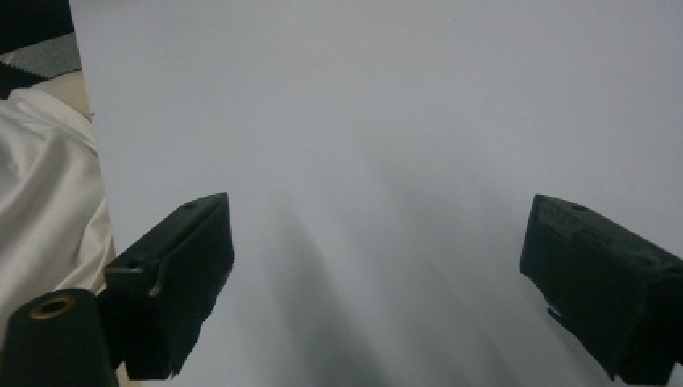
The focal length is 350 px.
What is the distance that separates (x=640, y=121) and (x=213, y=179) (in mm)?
196

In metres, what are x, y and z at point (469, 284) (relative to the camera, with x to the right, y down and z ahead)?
(0.047, 0.033, 0.128)

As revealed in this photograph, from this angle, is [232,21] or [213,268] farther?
[232,21]

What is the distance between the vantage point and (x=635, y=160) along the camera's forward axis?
144mm

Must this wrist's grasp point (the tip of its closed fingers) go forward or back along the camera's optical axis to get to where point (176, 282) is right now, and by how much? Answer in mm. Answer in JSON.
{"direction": "back", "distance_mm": 43}

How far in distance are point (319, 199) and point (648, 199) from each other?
5.15 inches

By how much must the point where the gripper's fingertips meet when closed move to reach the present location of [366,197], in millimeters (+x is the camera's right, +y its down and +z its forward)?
(2, -7, 39)

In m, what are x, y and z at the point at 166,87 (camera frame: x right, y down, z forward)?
(-0.103, -0.063, 0.207)

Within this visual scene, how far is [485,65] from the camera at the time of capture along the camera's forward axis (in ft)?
0.601

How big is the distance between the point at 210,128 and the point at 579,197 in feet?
0.574

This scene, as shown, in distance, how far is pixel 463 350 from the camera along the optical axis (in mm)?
117

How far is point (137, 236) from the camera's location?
0.510 feet

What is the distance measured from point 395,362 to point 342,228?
0.054 m

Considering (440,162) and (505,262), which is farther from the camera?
(440,162)

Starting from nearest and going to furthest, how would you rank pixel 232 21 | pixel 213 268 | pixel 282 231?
pixel 213 268, pixel 282 231, pixel 232 21

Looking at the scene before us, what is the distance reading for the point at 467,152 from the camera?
6.18 inches

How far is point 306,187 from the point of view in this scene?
0.158 m

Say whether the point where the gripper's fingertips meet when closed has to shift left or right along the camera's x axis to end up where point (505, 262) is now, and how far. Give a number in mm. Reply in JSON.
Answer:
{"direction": "right", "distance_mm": 53}

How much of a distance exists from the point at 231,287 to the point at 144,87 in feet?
0.473

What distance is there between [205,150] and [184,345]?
124 mm

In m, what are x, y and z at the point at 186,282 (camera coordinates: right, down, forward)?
(-0.032, 0.018, 0.072)

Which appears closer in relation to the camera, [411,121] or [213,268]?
[213,268]

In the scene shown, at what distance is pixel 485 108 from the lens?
16.8 centimetres

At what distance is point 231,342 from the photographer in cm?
12.8

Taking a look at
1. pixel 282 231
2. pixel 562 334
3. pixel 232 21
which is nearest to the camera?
pixel 562 334

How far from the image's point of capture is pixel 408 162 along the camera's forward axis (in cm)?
15.8

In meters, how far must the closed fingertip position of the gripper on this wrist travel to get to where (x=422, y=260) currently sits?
0.036
